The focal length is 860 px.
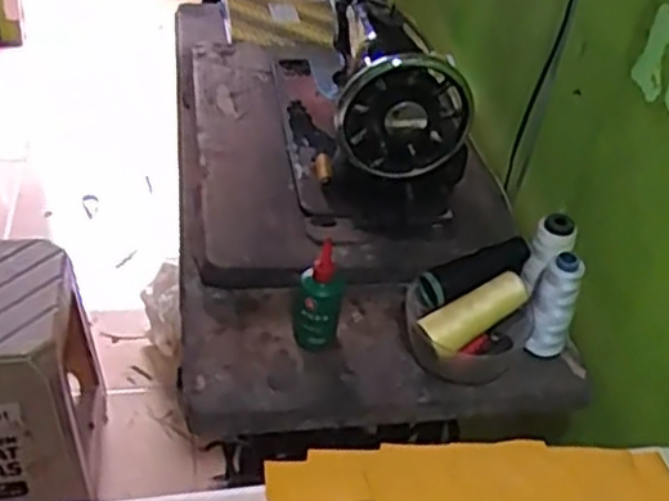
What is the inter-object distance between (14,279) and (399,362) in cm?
74.8

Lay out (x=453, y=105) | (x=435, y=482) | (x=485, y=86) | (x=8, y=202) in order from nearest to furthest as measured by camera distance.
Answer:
(x=435, y=482) < (x=453, y=105) < (x=485, y=86) < (x=8, y=202)

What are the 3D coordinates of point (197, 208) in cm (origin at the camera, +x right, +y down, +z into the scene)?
(-15.0, -4.7, 96.6)

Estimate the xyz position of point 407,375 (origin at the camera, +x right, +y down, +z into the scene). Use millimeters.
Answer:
(70, 119, 821)

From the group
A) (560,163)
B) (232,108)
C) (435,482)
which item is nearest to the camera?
(435,482)

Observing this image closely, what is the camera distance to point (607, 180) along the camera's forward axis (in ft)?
2.975

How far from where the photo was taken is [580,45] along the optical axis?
922 millimetres

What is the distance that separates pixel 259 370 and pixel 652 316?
38.5 centimetres

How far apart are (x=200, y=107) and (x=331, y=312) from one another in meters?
0.423

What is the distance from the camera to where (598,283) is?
92.5 cm

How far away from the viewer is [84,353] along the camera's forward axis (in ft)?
5.409

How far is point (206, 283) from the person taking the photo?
2.916 feet

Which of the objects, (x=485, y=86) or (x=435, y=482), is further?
(x=485, y=86)

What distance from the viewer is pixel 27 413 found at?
1289 millimetres

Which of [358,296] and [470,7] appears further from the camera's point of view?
[470,7]

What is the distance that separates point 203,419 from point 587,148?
0.508m

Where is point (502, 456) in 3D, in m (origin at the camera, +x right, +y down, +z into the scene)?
(0.143, 0.175, 0.729)

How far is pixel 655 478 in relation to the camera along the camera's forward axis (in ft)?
2.400

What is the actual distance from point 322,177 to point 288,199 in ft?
0.156

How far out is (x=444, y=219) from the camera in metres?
1.016

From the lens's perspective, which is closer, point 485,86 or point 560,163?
point 560,163

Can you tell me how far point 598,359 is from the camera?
3.127ft

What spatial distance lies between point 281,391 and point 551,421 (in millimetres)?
271
